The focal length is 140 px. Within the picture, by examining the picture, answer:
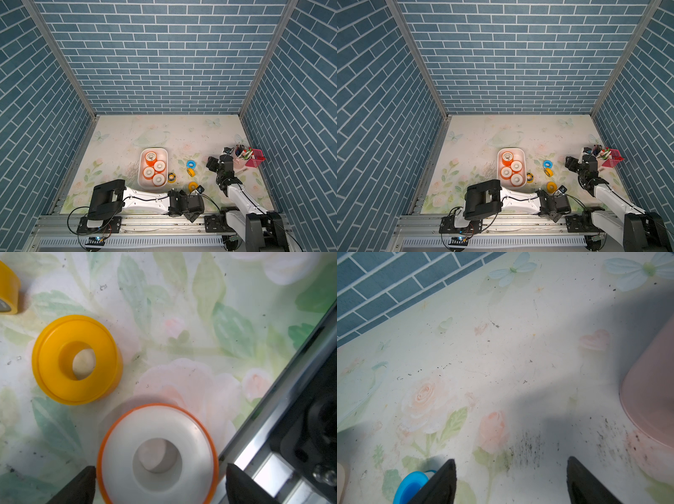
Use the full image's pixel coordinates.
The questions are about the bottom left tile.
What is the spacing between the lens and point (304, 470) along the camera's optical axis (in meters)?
0.103

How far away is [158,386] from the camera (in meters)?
0.111

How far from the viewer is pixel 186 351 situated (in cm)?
11.5

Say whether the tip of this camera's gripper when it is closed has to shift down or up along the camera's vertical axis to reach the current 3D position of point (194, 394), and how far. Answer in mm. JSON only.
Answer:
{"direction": "up", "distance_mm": 43}

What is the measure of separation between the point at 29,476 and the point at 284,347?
22.0 centimetres

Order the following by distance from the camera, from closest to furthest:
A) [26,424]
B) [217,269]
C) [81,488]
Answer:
[81,488], [26,424], [217,269]

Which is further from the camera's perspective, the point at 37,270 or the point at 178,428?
the point at 37,270

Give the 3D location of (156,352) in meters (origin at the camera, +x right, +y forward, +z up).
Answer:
(-0.011, 0.113, 0.018)

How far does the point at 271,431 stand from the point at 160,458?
8.9 centimetres

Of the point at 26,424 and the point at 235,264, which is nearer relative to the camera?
the point at 26,424

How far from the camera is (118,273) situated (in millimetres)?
116

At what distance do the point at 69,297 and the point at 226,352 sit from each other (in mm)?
132

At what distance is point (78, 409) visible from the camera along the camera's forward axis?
104 mm

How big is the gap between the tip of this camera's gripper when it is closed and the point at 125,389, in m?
0.057

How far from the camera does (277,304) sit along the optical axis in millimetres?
124

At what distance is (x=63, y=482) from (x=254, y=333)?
0.604 feet

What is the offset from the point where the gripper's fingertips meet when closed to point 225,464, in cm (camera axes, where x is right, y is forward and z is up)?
(4.9, 1.7, -0.7)

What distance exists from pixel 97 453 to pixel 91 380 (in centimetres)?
5.3

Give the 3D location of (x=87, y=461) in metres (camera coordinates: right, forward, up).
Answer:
(-0.062, 0.101, -0.060)

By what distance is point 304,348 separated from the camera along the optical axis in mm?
123

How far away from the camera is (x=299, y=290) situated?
12.7 cm

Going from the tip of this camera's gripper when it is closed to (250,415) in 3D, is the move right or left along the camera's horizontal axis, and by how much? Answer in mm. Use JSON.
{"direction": "right", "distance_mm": 70}

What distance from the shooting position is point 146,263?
0.118 meters

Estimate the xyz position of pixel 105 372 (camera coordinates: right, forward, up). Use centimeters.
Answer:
(-4.3, 9.4, 0.3)

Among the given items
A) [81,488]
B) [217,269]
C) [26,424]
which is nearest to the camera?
[81,488]

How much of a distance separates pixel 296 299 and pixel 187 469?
0.151 meters
